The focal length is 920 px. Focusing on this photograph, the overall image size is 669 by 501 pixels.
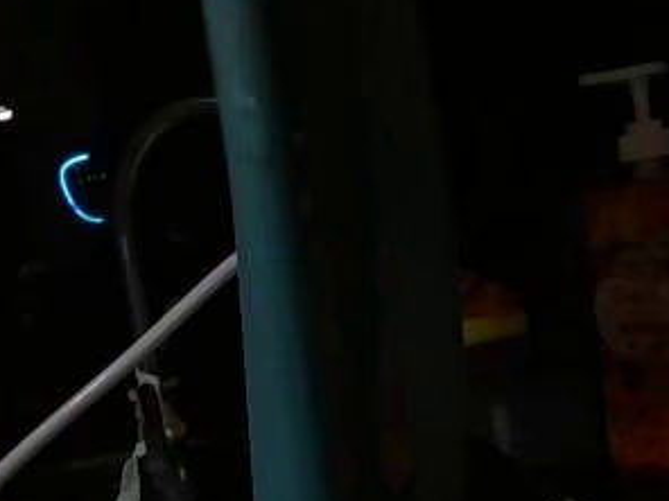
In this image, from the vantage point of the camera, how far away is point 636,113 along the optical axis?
0.604 m

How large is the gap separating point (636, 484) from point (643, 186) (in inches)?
8.09

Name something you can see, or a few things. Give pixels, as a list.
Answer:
- plate [301, 373]

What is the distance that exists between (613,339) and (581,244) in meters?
0.069

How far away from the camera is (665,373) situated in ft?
1.927

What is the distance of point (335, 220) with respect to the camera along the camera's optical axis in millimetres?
71

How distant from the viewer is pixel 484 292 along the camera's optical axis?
0.653 metres

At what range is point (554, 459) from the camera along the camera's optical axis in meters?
0.670

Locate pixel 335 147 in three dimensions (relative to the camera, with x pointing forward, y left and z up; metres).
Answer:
(0.073, 0.000, 0.008)

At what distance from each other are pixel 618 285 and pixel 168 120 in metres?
0.314

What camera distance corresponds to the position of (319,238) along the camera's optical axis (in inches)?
2.65

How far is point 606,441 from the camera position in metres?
0.645

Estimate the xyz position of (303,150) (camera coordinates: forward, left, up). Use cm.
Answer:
(6.6, 0.2, 0.7)

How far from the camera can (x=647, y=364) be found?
0.596 m
